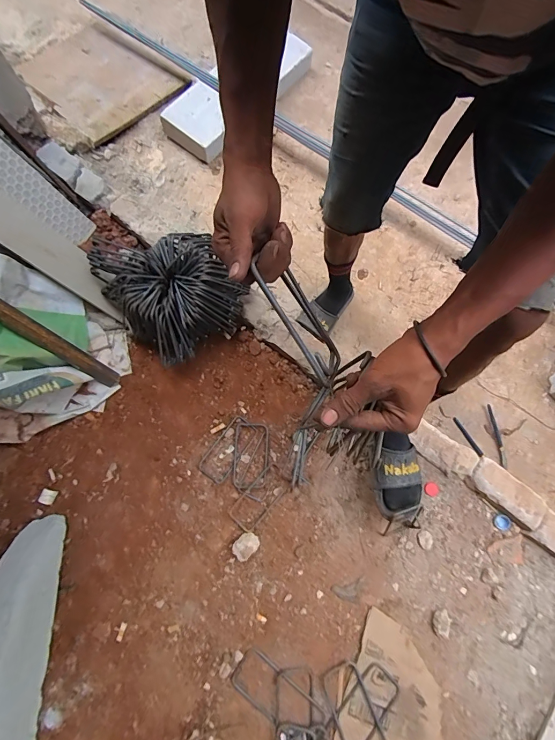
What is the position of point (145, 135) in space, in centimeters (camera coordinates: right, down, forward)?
(-46.4, -82.6, 127.1)

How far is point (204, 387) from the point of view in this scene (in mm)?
913

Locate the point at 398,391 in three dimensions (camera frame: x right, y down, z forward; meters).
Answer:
(0.106, 0.018, 0.319)

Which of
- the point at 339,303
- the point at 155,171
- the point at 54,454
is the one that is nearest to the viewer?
the point at 54,454

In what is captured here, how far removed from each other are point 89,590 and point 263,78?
3.133 ft

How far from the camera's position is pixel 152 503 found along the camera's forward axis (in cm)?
82.2

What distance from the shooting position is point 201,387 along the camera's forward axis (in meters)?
0.911

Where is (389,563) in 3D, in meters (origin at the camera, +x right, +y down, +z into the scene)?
(0.250, 0.429, 0.828)

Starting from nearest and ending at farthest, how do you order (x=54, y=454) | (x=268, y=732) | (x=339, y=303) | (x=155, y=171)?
1. (x=268, y=732)
2. (x=54, y=454)
3. (x=339, y=303)
4. (x=155, y=171)

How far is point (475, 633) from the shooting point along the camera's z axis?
79.3 cm

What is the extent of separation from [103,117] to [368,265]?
3.407ft

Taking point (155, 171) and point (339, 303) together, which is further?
point (155, 171)

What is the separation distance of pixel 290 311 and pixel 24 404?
713 millimetres

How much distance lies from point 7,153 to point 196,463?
0.849m

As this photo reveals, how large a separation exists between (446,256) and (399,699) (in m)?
1.180

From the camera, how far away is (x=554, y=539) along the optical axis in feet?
2.652

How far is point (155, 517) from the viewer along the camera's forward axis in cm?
81.7

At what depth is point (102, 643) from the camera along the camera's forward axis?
2.566ft

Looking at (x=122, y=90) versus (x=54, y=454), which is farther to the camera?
(x=122, y=90)

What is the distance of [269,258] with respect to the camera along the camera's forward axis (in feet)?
1.098

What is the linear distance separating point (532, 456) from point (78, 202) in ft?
4.907

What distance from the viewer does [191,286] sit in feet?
2.596
